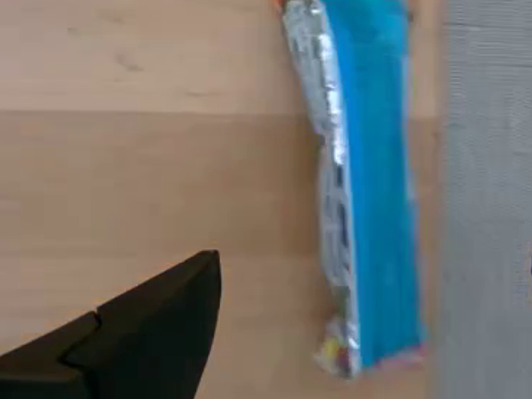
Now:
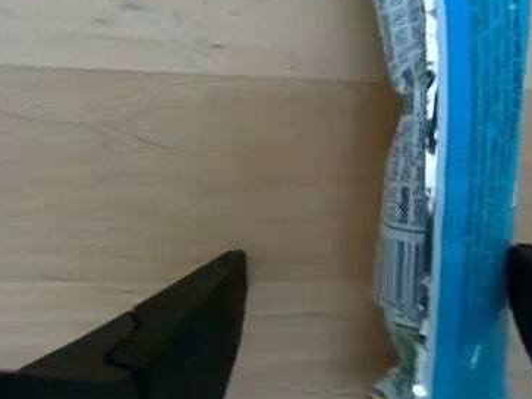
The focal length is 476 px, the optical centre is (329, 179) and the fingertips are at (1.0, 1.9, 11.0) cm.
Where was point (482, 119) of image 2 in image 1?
[374, 150]
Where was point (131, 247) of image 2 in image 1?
[147, 234]
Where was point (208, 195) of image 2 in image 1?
[196, 198]
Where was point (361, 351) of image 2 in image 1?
[314, 304]
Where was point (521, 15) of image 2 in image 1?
[398, 77]
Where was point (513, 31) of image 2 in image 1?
[393, 89]
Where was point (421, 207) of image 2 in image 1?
[339, 208]
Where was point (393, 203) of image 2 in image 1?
[322, 205]
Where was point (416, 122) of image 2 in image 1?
[329, 153]
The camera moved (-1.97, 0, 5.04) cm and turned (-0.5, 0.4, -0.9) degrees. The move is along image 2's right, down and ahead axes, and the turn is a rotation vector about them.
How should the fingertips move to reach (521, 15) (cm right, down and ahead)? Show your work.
Match in image 1: (398, 77)
Lens distortion: small
With the camera's turn undone = (398, 77) rotated by (0.5, -0.4, 0.9) degrees = (396, 74)
Shift in x = 396 - 521 = -125 px
Pixels from centre = 396 - 329 = 67 px
Depth = (focal length * move right - pixels from centre * move ahead) / shift = (476 * (-1.97) - 67 * 5.04) / (-125) = (-937.72 - 337.68) / (-125) = -1275.4 / (-125) = 10.2 cm
Right of the camera = (x - centre x) * depth / focal length = (521 - 329) * 10.2 / 476 = 4.1 cm
Down from the camera = (y - centre y) * depth / focal length = (15 - 179) * 10.2 / 476 = -3.5 cm
Offset = (right, down, depth) - fingertips = (4.1, -3.5, 10.2) - (1.0, 1.9, 11.0) = (3.1, -5.4, -0.8) cm
If I closed now, would that point be between the fingertips? no
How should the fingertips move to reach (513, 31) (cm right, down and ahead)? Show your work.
Match in image 1: (393, 89)
Lens distortion: small
With the camera's turn undone = (393, 89) rotated by (0.5, -0.4, 0.9) degrees = (391, 86)
Shift in x = 391 - 513 = -122 px
Pixels from centre = 391 - 329 = 62 px
Depth = (focal length * move right - pixels from centre * move ahead) / shift = (476 * (-1.97) - 62 * 5.04) / (-122) = (-937.72 - 312.48) / (-122) = -1250.2 / (-122) = 10.2 cm
Right of the camera = (x - centre x) * depth / focal length = (513 - 329) * 10.2 / 476 = 3.9 cm
Down from the camera = (y - centre y) * depth / focal length = (31 - 179) * 10.2 / 476 = -3.2 cm
Offset = (right, down, depth) - fingertips = (3.9, -3.2, 10.2) - (1.0, 1.9, 11.0) = (2.9, -5.1, -0.8) cm
If I closed now, would that point be between the fingertips? no
